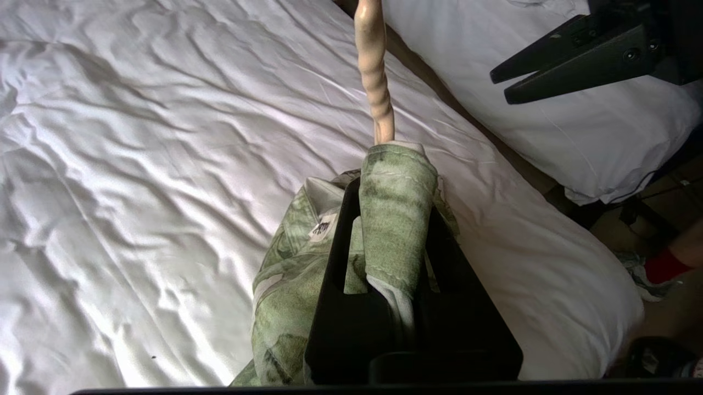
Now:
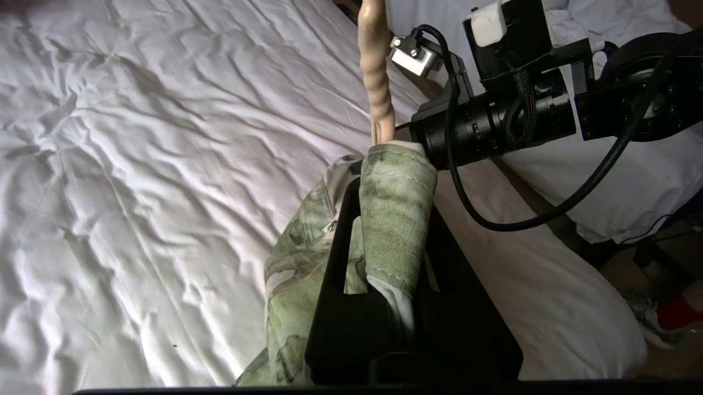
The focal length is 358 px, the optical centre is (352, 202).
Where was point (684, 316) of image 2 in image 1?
[671, 269]
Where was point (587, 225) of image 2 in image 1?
[575, 187]
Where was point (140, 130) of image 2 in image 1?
[94, 124]
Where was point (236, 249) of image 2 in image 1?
[213, 246]
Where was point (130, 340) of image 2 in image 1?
[103, 356]
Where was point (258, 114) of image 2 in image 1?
[227, 97]
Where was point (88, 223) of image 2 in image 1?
[42, 232]
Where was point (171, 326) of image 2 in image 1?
[147, 336]
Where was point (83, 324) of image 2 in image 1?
[46, 345]
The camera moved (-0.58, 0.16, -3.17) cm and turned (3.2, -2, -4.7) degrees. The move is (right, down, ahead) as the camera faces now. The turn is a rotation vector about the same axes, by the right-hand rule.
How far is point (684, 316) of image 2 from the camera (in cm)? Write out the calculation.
Same point in image 1: (671, 269)
Lens distortion: small
With the camera's turn undone = (671, 269) rotated by (-3.2, 2, 4.7) degrees = (691, 320)
Parallax in x = 691 − 684 = 7 px, too small to triangulate
Depth by eye ≈ 111.8 cm
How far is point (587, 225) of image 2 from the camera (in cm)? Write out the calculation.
Same point in image 1: (575, 187)
Lens distortion: small
With the camera's turn undone = (575, 187) rotated by (-3.2, 2, 4.7) degrees = (593, 226)
Parallax in x = 593 − 587 = 6 px, too small to triangulate
Depth by eye ≈ 107.9 cm
